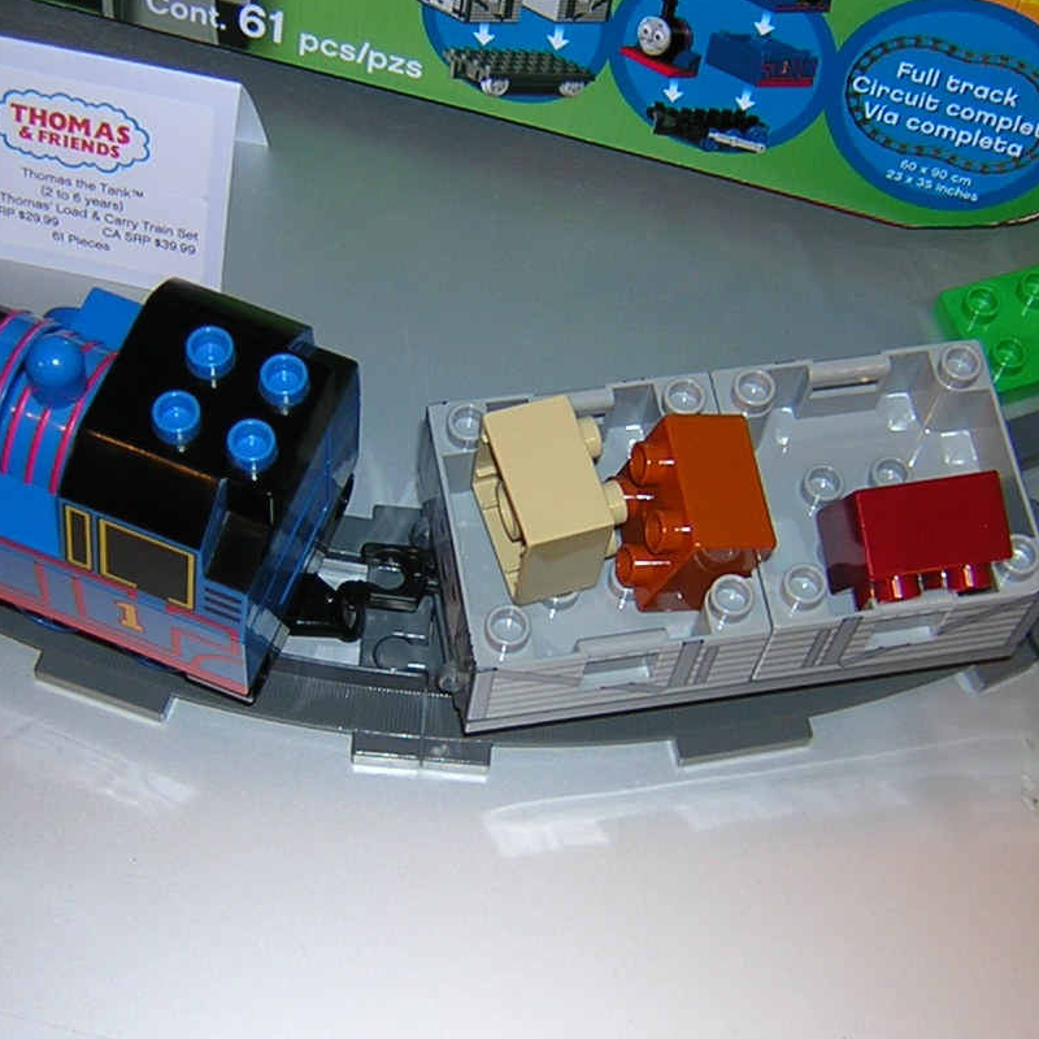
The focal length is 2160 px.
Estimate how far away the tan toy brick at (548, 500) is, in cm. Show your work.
Opposite edges: (517, 403), (582, 590)
Physical size ~ 4.4 cm
Size in pixels = sqrt((582 - 517)**2 + (590 - 403)**2) = 198 px
Depth = focal length * physical size / size in pixels = 2160 * 4.4 / 198 = 48.0 cm
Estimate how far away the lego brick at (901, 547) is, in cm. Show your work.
Opposite edges: (822, 556), (1010, 530)
Physical size ~ 4.2 cm
Size in pixels = sqrt((1010 - 822)**2 + (556 - 530)**2) = 190 px
Depth = focal length * physical size / size in pixels = 2160 * 4.2 / 190 = 47.7 cm
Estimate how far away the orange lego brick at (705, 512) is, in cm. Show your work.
Opposite edges: (695, 414), (695, 610)
Physical size ~ 4.3 cm
Size in pixels = 610 - 414 = 196 px
Depth = focal length * physical size / size in pixels = 2160 * 4.3 / 196 = 47.4 cm
